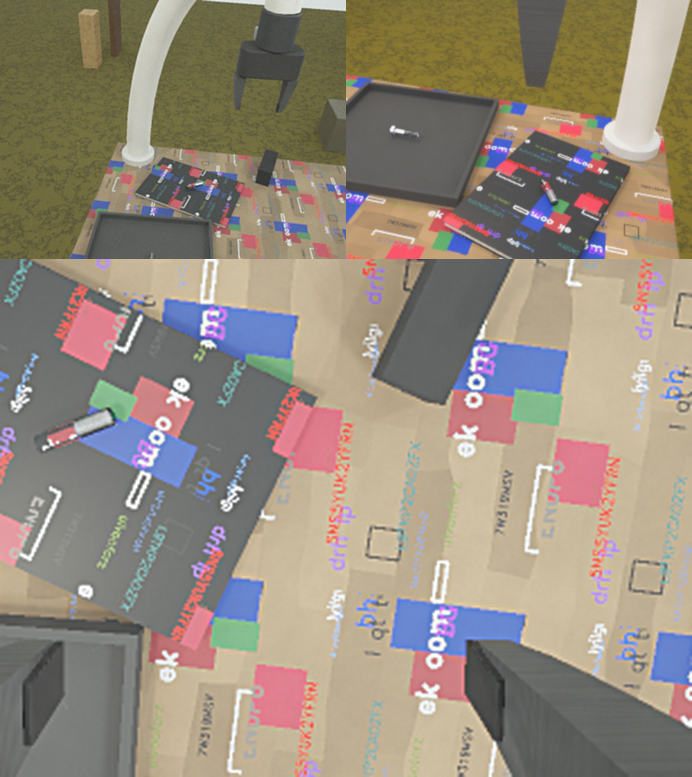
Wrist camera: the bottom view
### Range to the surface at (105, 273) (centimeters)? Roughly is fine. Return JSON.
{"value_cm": 35}

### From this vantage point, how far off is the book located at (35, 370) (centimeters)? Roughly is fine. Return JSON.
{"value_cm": 35}

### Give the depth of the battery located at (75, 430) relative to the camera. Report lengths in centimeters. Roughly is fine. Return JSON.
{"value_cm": 35}

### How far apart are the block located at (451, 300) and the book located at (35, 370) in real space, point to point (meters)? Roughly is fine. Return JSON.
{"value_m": 0.23}

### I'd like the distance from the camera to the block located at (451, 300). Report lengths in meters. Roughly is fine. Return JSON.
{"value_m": 0.33}

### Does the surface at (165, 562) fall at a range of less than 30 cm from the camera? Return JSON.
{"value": false}

